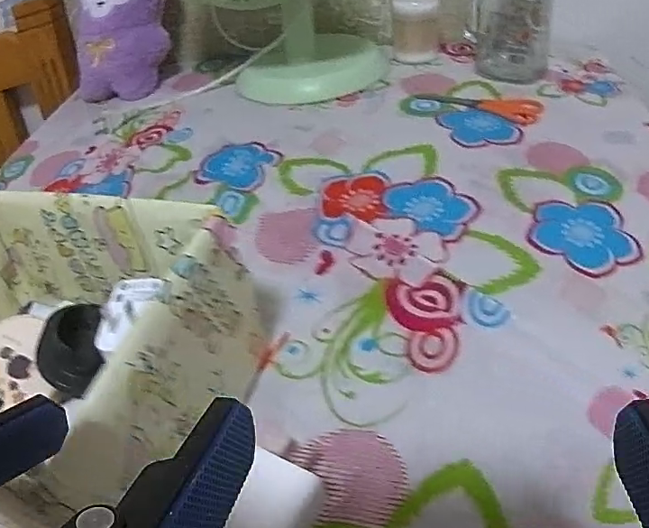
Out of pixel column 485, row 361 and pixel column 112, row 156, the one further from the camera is pixel column 112, row 156.
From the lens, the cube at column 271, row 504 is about 9 inches away.
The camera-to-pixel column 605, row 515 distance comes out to 8 inches.
